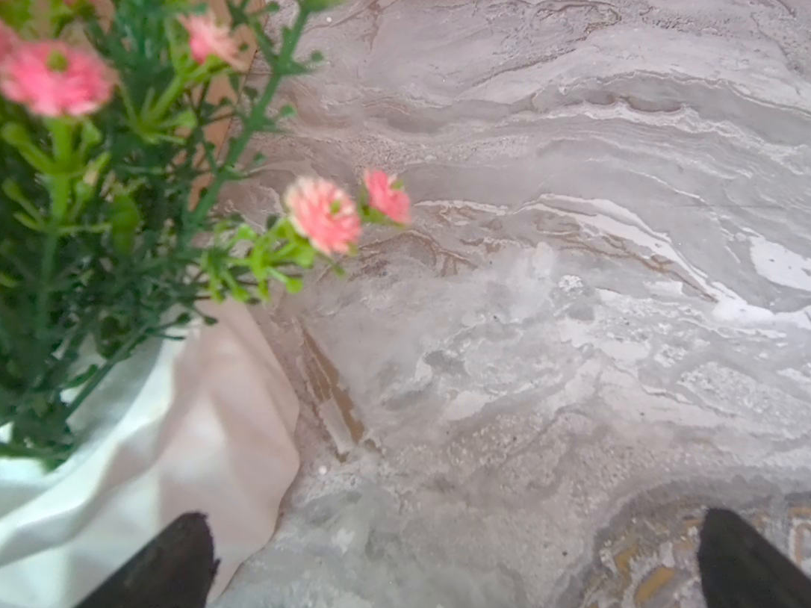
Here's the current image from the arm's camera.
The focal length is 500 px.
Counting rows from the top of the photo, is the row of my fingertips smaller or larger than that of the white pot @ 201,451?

Larger.

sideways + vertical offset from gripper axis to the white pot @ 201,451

5.6 centimetres to the left and 0.1 centimetres up.

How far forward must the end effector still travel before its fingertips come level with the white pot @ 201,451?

About 1.9 centimetres.

